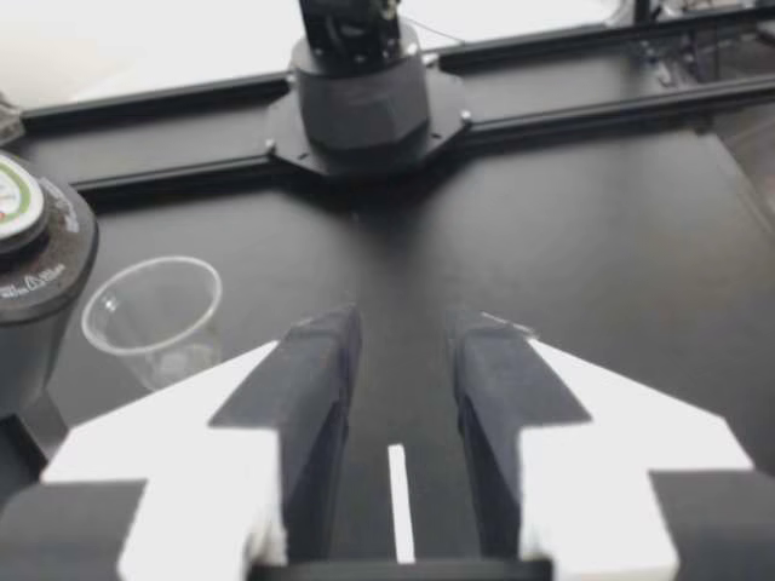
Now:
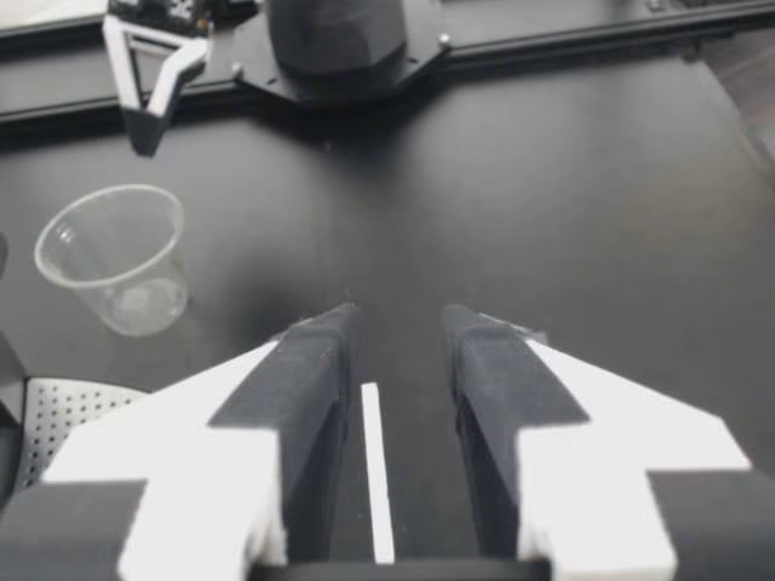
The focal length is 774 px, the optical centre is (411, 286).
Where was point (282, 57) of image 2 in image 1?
[313, 134]
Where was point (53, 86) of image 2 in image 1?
[98, 162]
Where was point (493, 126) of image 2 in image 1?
[513, 197]
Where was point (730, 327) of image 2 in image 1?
[746, 390]
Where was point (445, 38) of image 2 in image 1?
[466, 114]
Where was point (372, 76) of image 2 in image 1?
[397, 151]
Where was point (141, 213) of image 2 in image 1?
[180, 283]
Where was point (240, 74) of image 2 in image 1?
[273, 149]
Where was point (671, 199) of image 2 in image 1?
[686, 266]
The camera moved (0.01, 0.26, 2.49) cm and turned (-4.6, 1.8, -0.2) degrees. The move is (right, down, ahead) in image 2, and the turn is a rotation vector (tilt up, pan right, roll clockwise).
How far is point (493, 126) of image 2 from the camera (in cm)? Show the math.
In image 1: (513, 197)
Lens distortion: small
Without the rotation = (513, 197) rotated by (4.6, -1.8, 0.2) degrees = (490, 134)
Shift in y = 134 − 126 = 8 px, too small to triangulate
Depth by eye ≈ 64.4 cm
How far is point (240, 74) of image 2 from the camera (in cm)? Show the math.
In image 1: (273, 149)
Lens distortion: small
Without the rotation = (273, 149) rotated by (4.6, -1.8, 0.2) degrees = (246, 82)
Shift in y = 82 − 74 = 8 px, too small to triangulate
Depth by eye ≈ 68.9 cm
